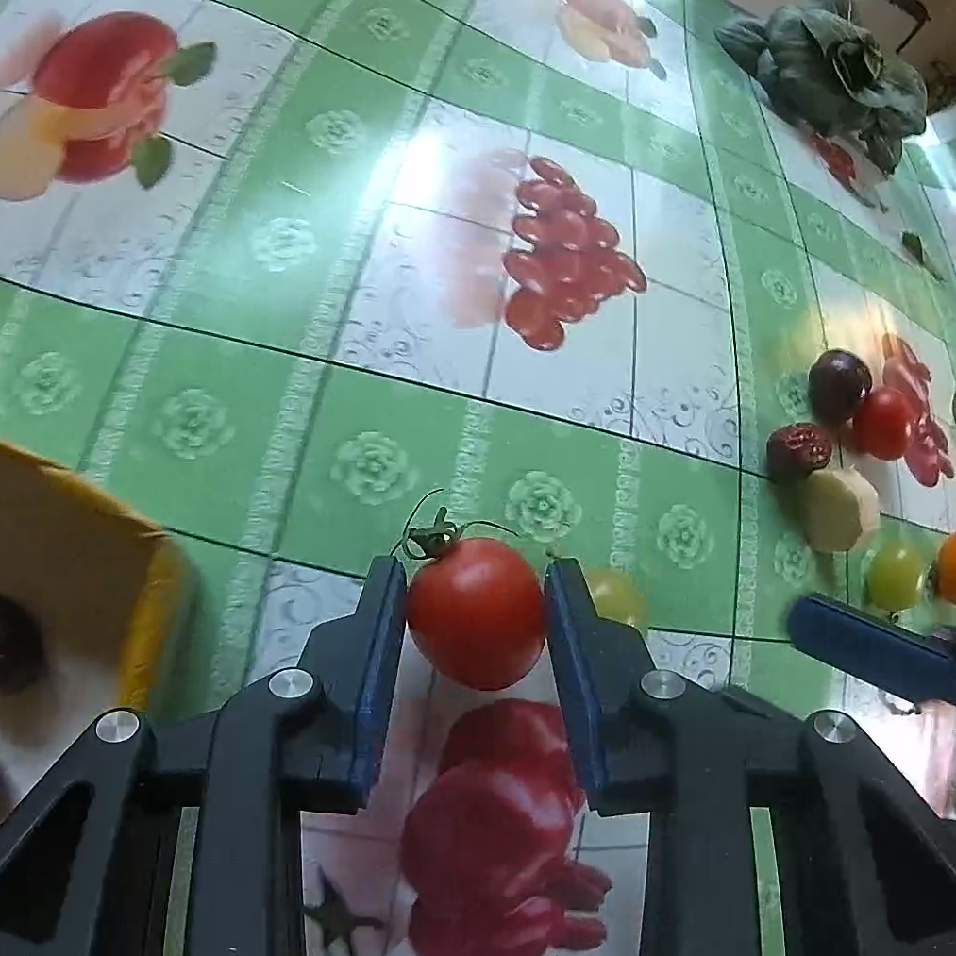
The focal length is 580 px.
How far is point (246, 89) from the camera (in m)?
0.18
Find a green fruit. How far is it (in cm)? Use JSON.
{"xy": [896, 574], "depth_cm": 17.6}
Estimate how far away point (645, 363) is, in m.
0.20
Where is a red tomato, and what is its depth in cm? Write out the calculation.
Pixel: (477, 604)
Edge pixels: (425, 656), (536, 574)
Apparent size = sqrt((536 - 425)^2 + (656 - 574)^2) = 138 px
Real size ≈ 2.9 cm
Depth = focal length * real size / apparent size = 580 * 2.9 / 138 = 12.2 cm
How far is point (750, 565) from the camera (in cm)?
17.9
